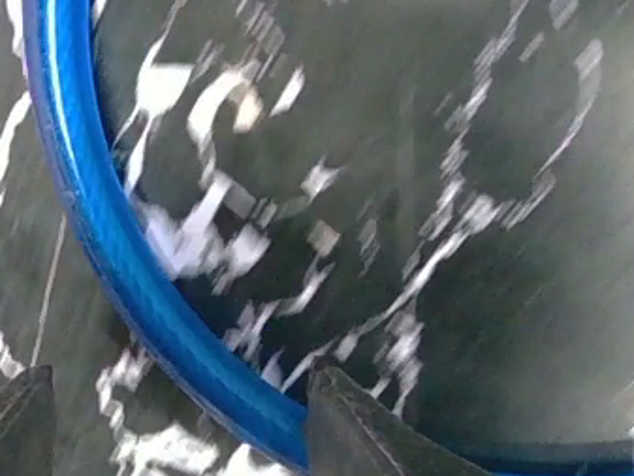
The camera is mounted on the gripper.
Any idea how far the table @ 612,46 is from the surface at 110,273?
approximately 92mm
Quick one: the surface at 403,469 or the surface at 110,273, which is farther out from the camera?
the surface at 110,273
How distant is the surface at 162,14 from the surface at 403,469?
approximately 92mm
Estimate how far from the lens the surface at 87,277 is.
approximately 163mm
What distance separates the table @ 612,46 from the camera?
approximately 132mm
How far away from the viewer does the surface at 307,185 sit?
approximately 148mm
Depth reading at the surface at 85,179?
approximately 149mm
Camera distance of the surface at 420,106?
approximately 140mm
